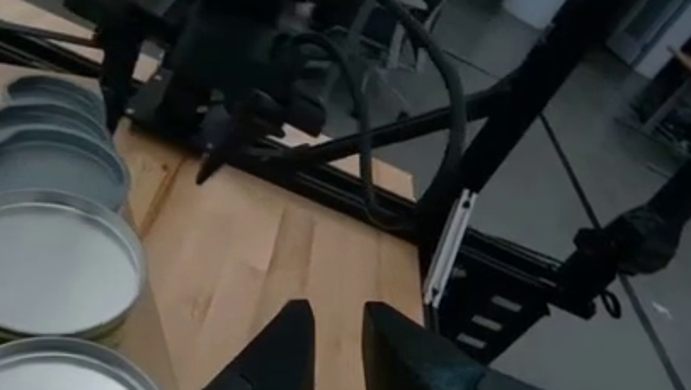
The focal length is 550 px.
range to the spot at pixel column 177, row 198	61.5 cm.
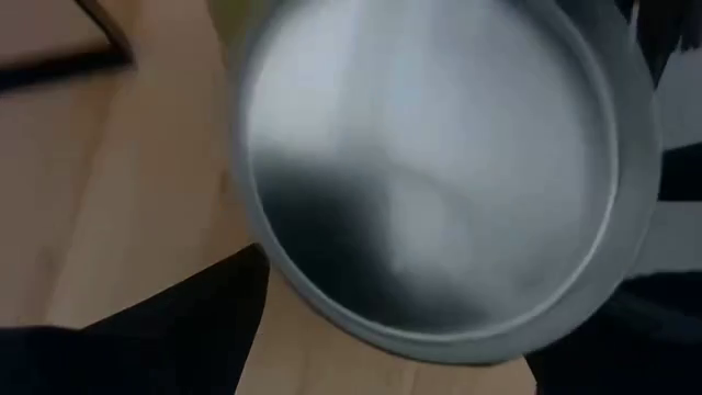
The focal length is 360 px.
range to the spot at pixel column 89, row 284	12.5 cm.
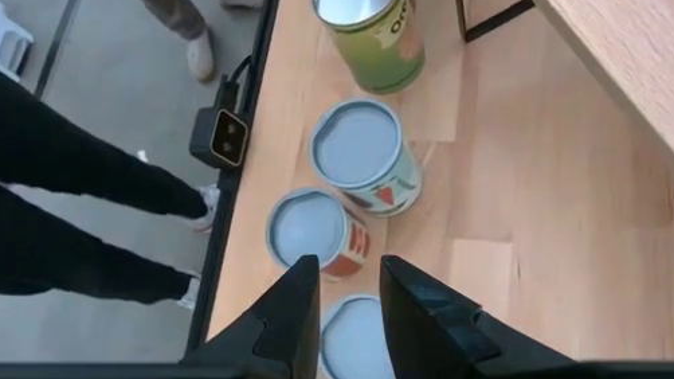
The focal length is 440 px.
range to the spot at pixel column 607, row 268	29.3 cm.
